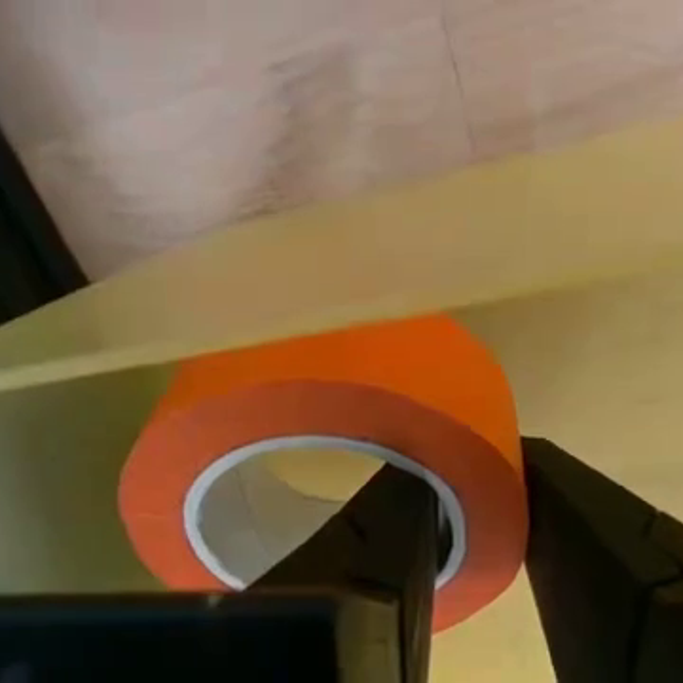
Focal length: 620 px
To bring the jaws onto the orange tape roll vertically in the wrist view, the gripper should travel 2 centimetres up.
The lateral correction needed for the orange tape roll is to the left.
